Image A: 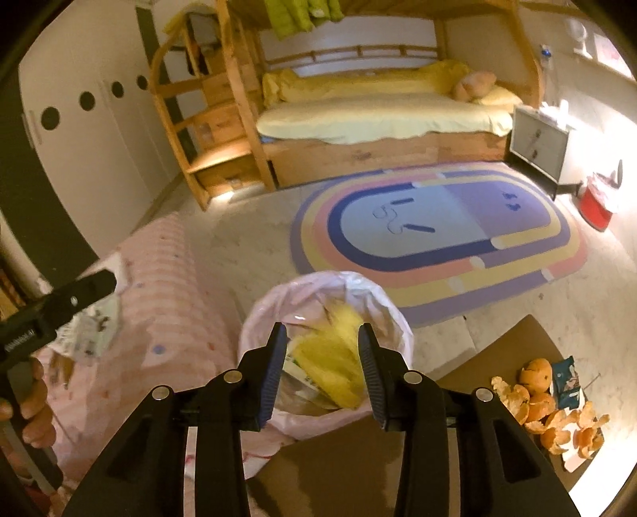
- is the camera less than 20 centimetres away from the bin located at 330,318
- No.
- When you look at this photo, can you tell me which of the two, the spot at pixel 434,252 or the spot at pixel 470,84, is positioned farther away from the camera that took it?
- Looks like the spot at pixel 470,84.
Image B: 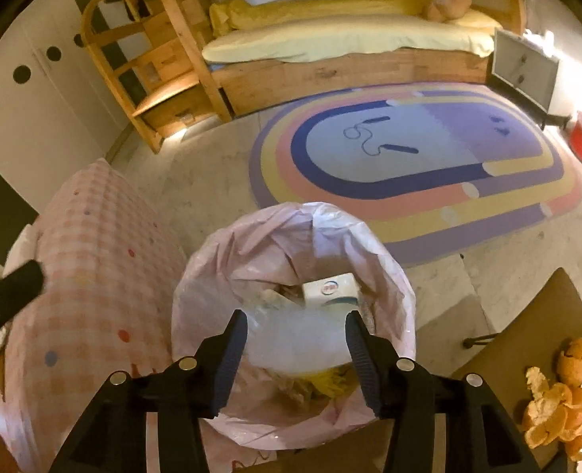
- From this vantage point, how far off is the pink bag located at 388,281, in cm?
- It's 22.6 centimetres away.
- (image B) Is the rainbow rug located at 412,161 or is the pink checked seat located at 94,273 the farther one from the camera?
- Farther: the rainbow rug
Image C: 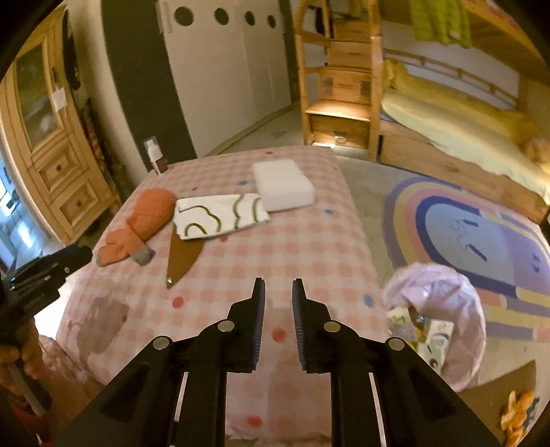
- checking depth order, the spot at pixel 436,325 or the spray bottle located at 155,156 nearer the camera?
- the spot at pixel 436,325
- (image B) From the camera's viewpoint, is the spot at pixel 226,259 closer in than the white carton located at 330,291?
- No.
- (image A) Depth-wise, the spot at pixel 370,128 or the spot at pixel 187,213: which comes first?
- Closer: the spot at pixel 370,128
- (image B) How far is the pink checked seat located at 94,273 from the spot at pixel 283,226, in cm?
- Best guess: 23.5 centimetres.
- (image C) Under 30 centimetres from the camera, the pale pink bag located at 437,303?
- No.
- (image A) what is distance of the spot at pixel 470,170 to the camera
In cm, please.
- It's about 113.3 centimetres away.
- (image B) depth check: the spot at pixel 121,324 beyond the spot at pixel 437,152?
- No.
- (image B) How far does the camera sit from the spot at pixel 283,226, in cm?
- 30.6 centimetres, roughly.
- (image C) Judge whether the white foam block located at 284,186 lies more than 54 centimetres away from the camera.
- No.
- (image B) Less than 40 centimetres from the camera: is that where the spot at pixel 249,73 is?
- No.
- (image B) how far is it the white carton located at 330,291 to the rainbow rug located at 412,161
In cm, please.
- I'd say 59.2 centimetres.
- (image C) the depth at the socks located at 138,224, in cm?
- It's 26.6 centimetres away.
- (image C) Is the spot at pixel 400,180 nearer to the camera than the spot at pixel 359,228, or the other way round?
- The nearer one is the spot at pixel 359,228.
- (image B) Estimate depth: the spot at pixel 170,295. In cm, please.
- The camera is 32.6 centimetres from the spot at pixel 170,295.
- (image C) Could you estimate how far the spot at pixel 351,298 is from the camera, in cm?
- 19.2 centimetres or so.
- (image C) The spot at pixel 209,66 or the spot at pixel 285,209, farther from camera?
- The spot at pixel 209,66, by depth.
